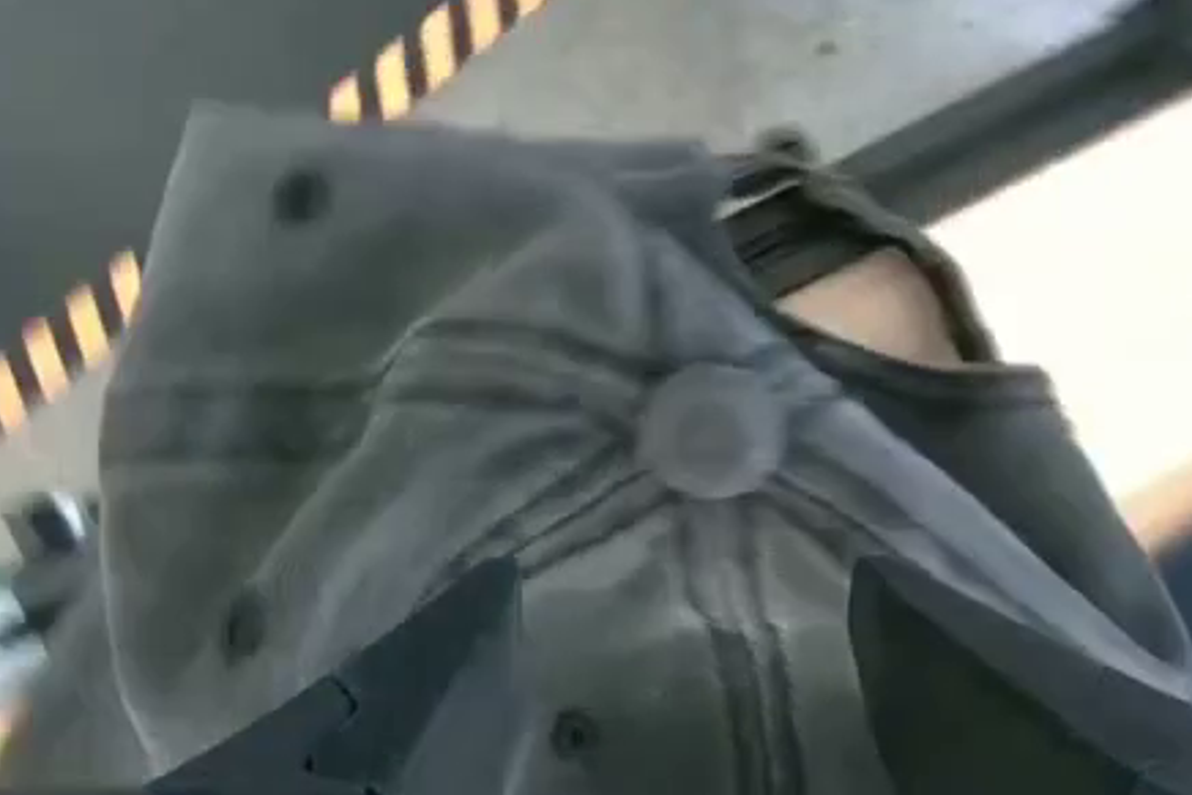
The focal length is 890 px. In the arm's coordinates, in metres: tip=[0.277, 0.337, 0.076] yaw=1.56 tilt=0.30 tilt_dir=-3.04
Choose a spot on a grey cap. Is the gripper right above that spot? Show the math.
Grey cap: pixel (679, 323)
Going straight down, the gripper lands at: (703, 589)
Offset right in the image ≈ -0.003 m
Offset up in the image ≈ 0.038 m
Image right, in the arm's axes = (cos(yaw), sin(yaw)) = (cos(1.56), sin(1.56)) = (0.011, 1.000)
Image up, in the arm's axes = (-sin(yaw), cos(yaw)) = (-1.000, 0.011)
Move = offset right × image right + offset up × image up = -0.003 × (0.011, 1.000) + 0.038 × (-1.000, 0.011) = (-0.038, -0.003) m
New position = tip + move = (0.277, 0.337) + (-0.038, -0.003) = (0.239, 0.334) m
Length of the move = √((-0.038)² + (-0.003)²) = 0.038 m
Lined up (within 0.02 m)? 0.038 ≥ 0.02, so no
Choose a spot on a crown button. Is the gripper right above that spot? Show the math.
Crown button: pixel (709, 433)
Going straight down, the gripper lands at: (703, 589)
Offset right in the image ≈ 0.001 m
Offset up in the image ≈ 0.022 m
Image right, in the arm's axes = (cos(yaw), sin(yaw)) = (cos(1.56), sin(1.56)) = (0.011, 1.000)
Image up, in the arm's axes = (-sin(yaw), cos(yaw)) = (-1.000, 0.011)
Move = offset right × image right + offset up × image up = 0.001 × (0.011, 1.000) + 0.022 × (-1.000, 0.011) = (-0.022, 0.001) m
New position = tip + move = (0.277, 0.337) + (-0.022, 0.001) = (0.255, 0.338) m
Length of the move = √((-0.022)² + 0.001²) = 0.022 m
Lined up (within 0.02 m)? 0.022 ≥ 0.02, so no
